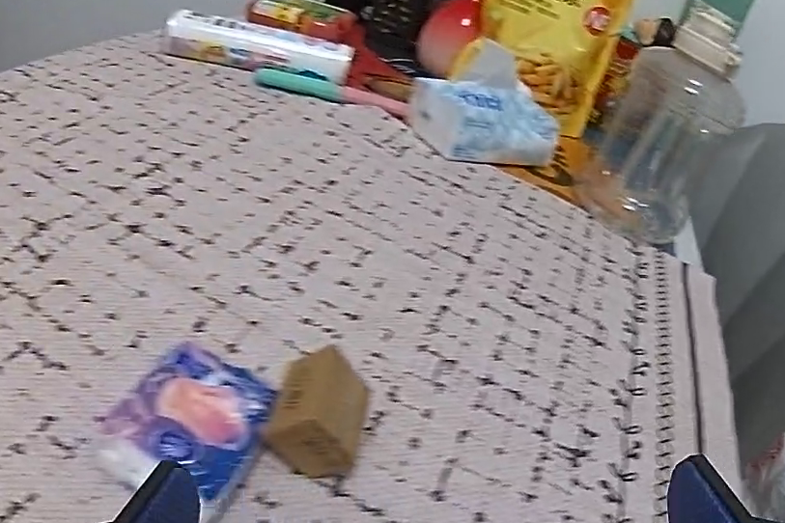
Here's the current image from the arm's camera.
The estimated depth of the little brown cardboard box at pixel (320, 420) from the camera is 22.1 centimetres.
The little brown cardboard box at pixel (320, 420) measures 3.8 centimetres across.
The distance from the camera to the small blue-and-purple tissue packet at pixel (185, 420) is 22.0 centimetres.
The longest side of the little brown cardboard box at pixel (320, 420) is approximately 5.4 centimetres.
